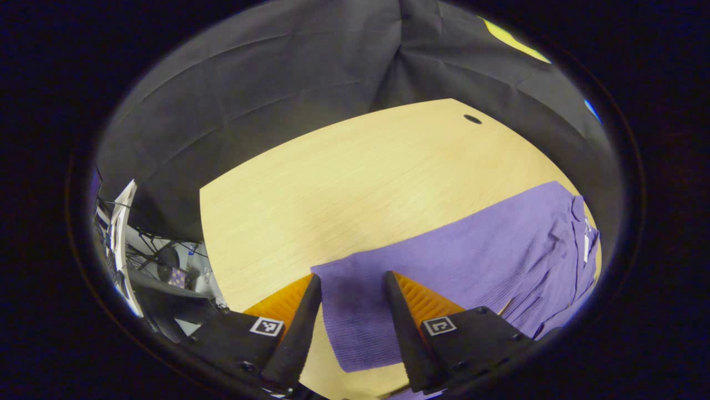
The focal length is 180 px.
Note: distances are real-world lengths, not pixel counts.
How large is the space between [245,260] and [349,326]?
0.127 meters

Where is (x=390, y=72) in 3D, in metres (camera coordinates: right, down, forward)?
(0.191, -0.803, 0.695)

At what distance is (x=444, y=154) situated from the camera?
0.246 meters

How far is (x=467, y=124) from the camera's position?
1.101ft

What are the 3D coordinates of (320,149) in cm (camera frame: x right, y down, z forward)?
(-5.4, -9.6, 26.4)

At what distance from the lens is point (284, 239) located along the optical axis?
0.169 meters

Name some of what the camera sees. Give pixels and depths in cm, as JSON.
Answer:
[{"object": "sleeve", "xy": [444, 261], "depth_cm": 14.5}]

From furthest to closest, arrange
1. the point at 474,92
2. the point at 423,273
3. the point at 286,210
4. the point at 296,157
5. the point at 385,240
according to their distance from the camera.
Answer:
the point at 474,92 → the point at 296,157 → the point at 286,210 → the point at 385,240 → the point at 423,273

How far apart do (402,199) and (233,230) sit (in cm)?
20.5

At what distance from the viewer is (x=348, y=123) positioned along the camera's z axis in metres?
0.321

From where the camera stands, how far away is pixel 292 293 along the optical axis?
0.104 meters

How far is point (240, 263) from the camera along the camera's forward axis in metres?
0.151

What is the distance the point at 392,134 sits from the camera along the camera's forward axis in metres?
0.286

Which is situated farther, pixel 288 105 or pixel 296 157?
pixel 288 105

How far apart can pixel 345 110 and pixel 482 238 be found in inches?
32.92

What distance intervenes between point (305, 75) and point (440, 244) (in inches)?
30.91

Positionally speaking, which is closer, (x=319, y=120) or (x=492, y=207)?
(x=492, y=207)

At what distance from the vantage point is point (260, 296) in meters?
0.130
